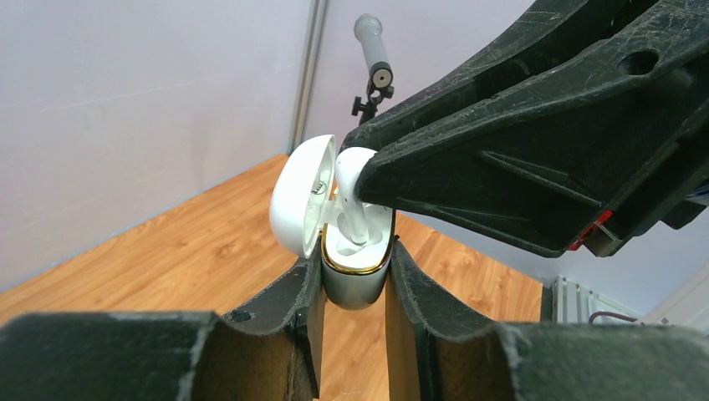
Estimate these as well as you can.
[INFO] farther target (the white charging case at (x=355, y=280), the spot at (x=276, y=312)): The white charging case at (x=355, y=280)
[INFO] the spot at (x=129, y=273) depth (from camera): 21.7 inches
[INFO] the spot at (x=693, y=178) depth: 4.4 inches
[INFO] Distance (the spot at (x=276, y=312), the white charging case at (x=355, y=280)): 1.3 inches
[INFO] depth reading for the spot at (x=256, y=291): 23.0 inches
